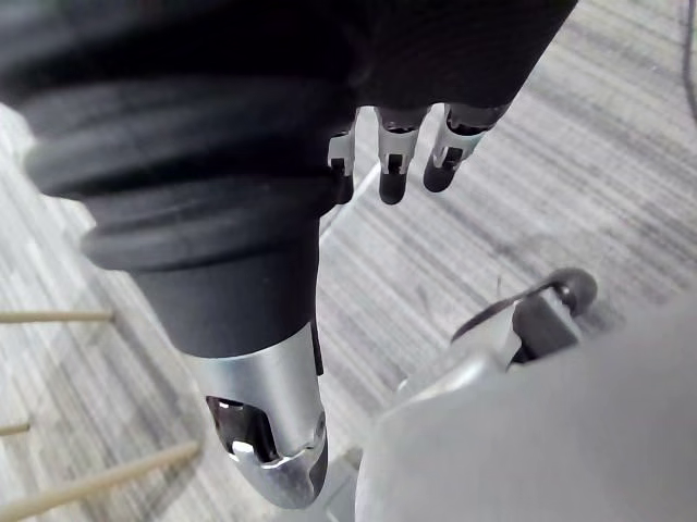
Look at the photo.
Point (17, 238) is at a depth of 0.94 m.
Point (550, 340) is at a depth of 0.20 m.
Point (176, 436) is at a depth of 0.66 m.
Point (689, 460) is at a depth of 0.10 m.
Point (638, 351) is at a depth of 0.15 m.
Point (530, 388) is at a depth of 0.14 m.
